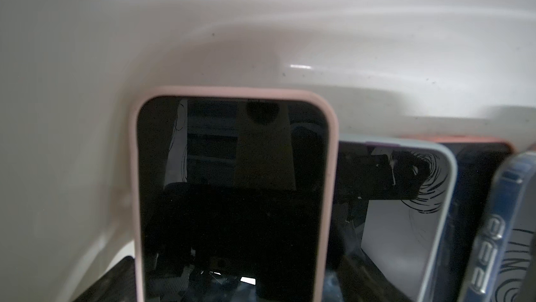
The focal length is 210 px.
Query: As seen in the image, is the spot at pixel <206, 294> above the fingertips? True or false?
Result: false
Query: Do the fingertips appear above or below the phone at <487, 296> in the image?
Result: above
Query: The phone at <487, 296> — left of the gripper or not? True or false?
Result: false
